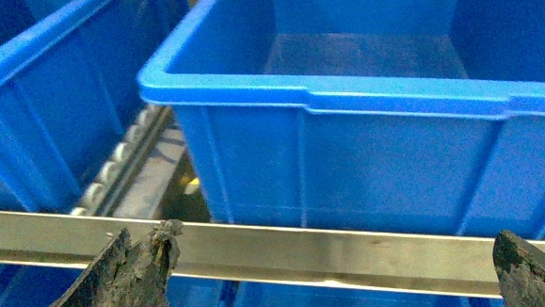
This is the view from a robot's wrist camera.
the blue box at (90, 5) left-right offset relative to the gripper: left by 22.4 centimetres
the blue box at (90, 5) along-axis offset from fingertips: 32.8 centimetres
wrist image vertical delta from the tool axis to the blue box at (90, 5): up by 1.3 centimetres
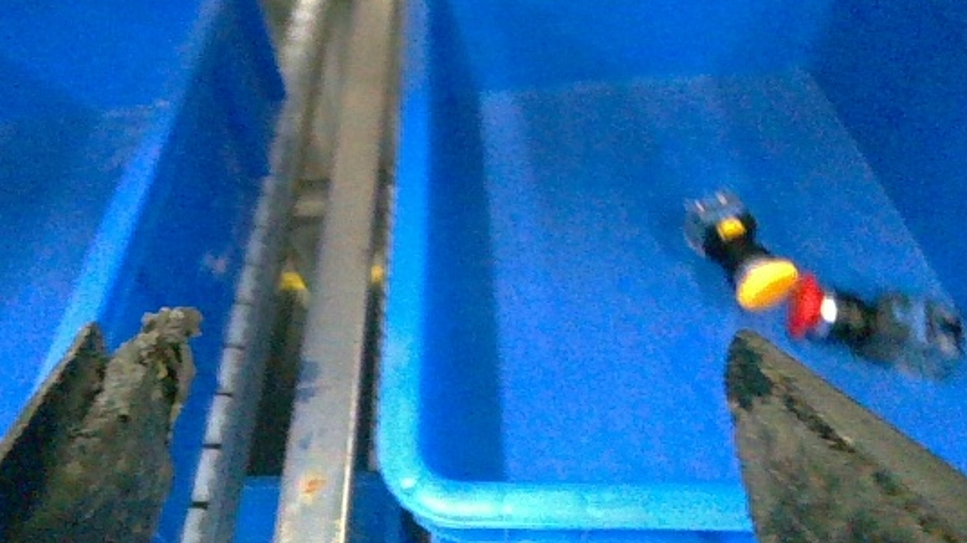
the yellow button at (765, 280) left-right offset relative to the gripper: right by 21.8 centimetres
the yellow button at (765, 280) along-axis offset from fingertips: 27.4 centimetres
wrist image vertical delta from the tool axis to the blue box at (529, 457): down by 27.0 centimetres
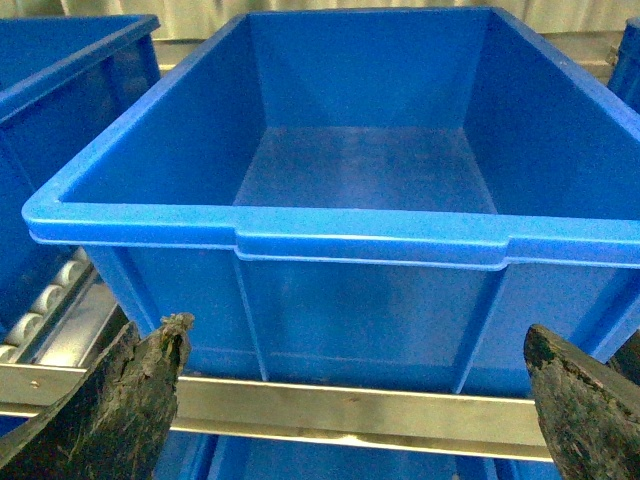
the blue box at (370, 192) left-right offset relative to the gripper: right by 5.4 centimetres
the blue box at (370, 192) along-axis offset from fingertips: 39.5 centimetres
